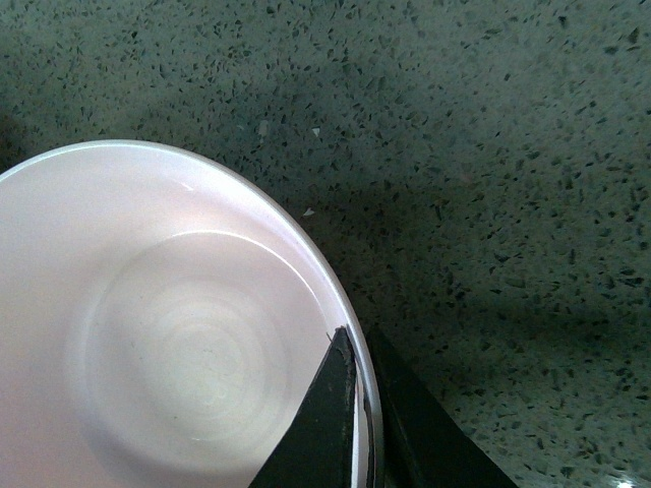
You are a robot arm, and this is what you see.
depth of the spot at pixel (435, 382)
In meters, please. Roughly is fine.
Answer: Somewhere near 0.11 meters.
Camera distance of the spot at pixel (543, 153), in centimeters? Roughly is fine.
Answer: Somewhere near 11 centimeters.
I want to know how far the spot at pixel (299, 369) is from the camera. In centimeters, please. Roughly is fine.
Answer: Its depth is about 12 centimeters.
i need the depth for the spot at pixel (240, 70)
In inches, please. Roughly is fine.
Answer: I'd say 5 inches.
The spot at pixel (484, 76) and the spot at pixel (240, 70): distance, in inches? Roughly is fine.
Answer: About 3 inches, straight-line.
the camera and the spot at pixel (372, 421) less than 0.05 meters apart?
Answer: no
